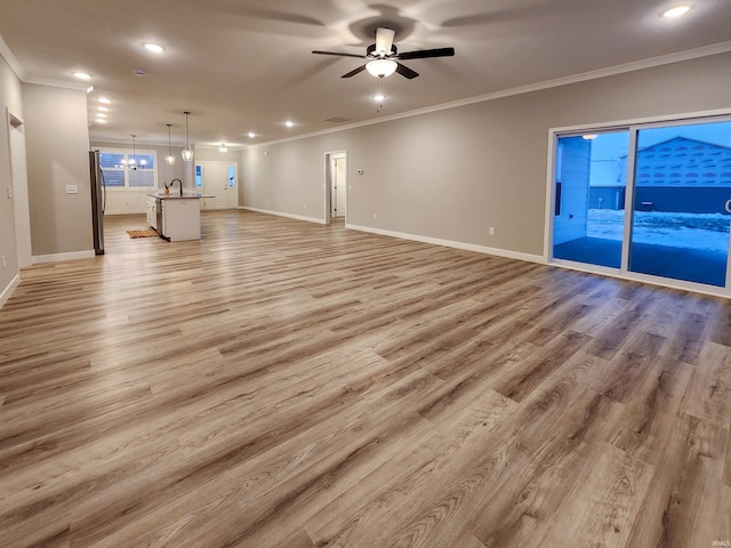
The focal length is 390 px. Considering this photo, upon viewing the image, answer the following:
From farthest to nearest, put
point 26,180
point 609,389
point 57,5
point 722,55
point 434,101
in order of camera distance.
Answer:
point 434,101 → point 26,180 → point 722,55 → point 57,5 → point 609,389

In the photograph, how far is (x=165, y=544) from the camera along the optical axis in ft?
4.43

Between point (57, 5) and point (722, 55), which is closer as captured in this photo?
point (57, 5)

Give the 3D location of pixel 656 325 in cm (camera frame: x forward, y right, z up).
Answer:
(356, 262, -47)

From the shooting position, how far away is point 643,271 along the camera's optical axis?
548cm

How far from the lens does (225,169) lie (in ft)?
52.0

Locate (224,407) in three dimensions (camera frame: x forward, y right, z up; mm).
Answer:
(2215, -791, -746)

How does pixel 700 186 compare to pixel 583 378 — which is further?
pixel 700 186

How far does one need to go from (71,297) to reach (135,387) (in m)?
2.60

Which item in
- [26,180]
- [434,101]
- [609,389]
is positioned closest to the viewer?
[609,389]

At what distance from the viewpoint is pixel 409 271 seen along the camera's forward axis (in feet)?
18.5

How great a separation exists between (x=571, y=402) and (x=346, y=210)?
869 cm

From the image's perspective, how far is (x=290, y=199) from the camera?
12.8 metres

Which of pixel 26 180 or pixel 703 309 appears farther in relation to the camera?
pixel 26 180

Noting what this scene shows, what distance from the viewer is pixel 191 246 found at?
25.0ft

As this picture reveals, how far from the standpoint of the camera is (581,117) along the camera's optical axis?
5500mm

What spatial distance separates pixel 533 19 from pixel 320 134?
802cm

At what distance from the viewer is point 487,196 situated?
6.93 metres

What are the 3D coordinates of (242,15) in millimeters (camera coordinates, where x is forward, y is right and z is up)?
(3662, -1139, 2399)

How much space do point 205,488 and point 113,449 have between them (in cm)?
58

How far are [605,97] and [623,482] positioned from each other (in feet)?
17.2

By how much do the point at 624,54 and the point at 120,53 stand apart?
19.4 feet

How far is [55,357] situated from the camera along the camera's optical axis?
280 centimetres
